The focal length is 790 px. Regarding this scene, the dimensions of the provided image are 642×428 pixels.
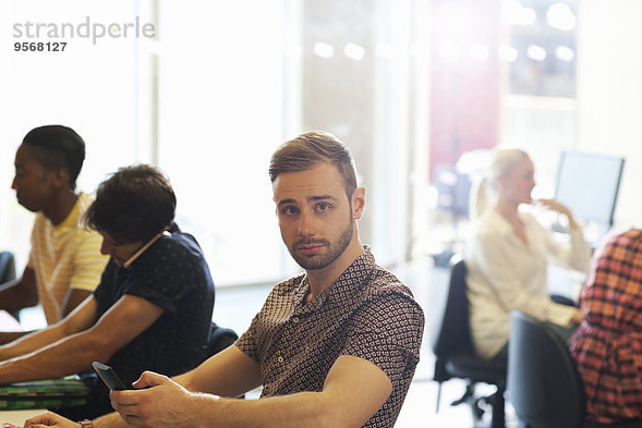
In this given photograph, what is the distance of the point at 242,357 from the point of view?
5.78 ft

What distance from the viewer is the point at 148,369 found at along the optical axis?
2.07m

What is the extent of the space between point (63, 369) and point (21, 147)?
885 mm

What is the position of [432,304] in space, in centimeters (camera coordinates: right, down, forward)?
(80, 65, 569)

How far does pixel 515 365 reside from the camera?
2797 millimetres

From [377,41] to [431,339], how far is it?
2416 millimetres

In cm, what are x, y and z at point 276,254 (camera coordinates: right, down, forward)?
(-27, 24, 477)

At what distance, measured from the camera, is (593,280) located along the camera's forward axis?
257 cm

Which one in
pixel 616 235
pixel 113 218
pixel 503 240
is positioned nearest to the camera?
pixel 113 218

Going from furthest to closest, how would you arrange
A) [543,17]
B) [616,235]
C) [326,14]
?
[543,17], [326,14], [616,235]

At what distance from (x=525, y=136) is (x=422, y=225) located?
5.32ft

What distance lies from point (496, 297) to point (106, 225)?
190 centimetres

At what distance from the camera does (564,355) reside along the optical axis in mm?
2490

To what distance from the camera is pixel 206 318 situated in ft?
6.90

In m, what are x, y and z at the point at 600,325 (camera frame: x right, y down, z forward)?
(0.90, 0.36, 2.57)

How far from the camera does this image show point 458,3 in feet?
26.0

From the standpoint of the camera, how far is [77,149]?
104 inches

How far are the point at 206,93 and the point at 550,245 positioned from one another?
1.96 metres

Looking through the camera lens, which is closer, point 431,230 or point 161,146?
point 161,146

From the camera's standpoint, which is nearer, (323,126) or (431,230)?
(323,126)

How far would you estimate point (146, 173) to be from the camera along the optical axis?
2.14 m

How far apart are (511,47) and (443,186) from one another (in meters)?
1.47

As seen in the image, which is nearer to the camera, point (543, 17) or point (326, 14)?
point (326, 14)
